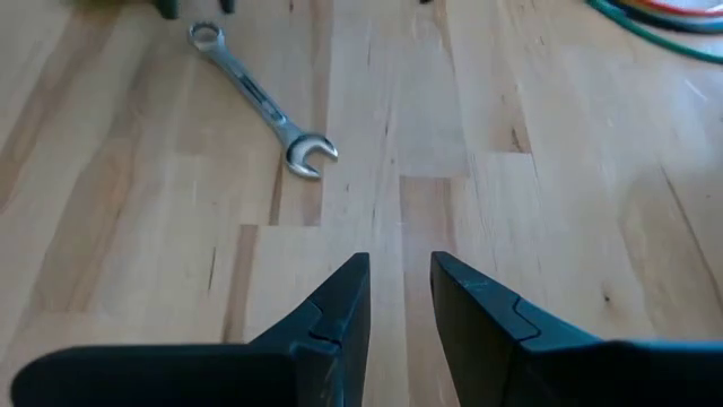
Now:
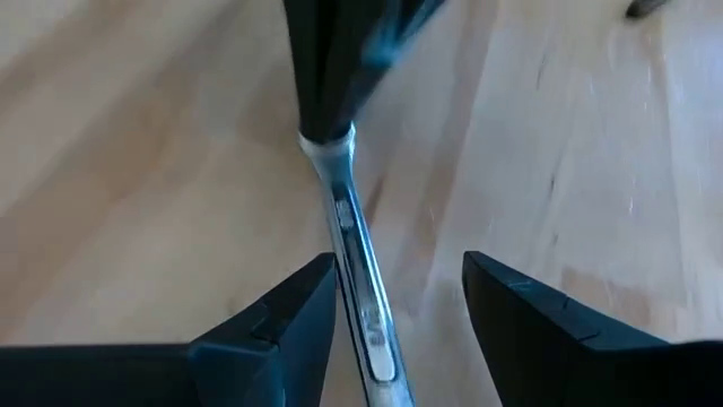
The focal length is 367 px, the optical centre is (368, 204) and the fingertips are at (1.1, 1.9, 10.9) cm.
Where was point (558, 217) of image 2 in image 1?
[392, 145]
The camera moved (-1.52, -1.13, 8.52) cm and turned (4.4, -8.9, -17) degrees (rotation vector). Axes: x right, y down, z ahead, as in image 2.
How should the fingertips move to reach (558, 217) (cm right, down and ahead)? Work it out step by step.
Same point in image 1: (392, 145)
Lens distortion: small
Corrected for the turn = (392, 145) rotated by (-4.4, 8.9, 17) degrees = (462, 190)
Disparity in x = 462 - 558 = -96 px
Pixels from centre = 462 - 368 = 94 px
Depth = (focal length · move right - pixels from centre · move ahead) / disparity = (367 · (-1.52) - 94 · 8.52) / (-96) = (-557.84 - 800.88) / (-96) = -1358.72 / (-96) = 14.2 cm
Right of the camera = (x - centre x) · depth / focal length = (558 - 368) · 14.2 / 367 = 7.4 cm
Down from the camera = (y - centre y) · depth / focal length = (217 - 204) · 14.2 / 367 = 0.5 cm
From the fingertips = (right, down, depth) - fingertips = (7.4, 0.5, 14.2) - (1.1, 1.9, 10.9) = (6.3, -1.4, 3.3) cm
Between the fingers? no
